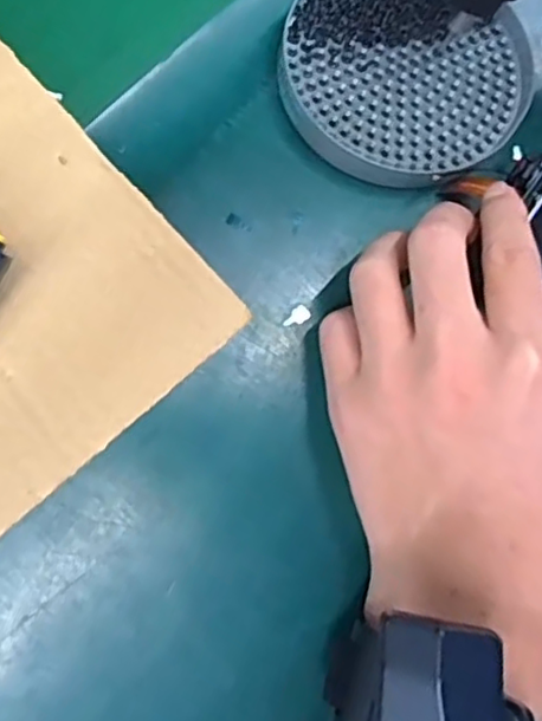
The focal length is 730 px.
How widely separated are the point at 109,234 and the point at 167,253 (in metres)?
0.02

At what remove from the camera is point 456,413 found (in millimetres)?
257

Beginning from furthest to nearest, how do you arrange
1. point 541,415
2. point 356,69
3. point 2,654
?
point 356,69, point 2,654, point 541,415

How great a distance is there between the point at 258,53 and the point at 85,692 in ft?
0.90

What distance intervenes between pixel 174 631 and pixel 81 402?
10.2 centimetres

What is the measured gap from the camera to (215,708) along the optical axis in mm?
294

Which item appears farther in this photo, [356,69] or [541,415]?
[356,69]

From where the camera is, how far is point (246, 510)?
30.6cm

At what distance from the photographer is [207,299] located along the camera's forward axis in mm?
257

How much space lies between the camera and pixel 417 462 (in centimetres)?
26.6

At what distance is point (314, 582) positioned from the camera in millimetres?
305

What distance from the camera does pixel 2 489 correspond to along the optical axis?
0.24m

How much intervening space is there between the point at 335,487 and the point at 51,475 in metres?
0.12

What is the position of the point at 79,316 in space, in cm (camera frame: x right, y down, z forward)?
(-6.7, -1.7, 25.0)

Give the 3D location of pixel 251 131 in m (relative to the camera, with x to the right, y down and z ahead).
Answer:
(-0.009, -0.107, 0.325)

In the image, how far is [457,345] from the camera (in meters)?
0.26

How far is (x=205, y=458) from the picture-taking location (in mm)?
306

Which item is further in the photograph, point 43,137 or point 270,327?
point 270,327

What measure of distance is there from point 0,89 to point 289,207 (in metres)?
0.13

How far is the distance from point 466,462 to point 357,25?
0.20 m

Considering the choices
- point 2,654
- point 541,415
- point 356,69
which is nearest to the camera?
point 541,415

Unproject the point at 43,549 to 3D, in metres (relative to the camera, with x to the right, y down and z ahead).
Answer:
(-0.089, 0.070, 0.289)

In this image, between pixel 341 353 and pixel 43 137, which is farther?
pixel 341 353
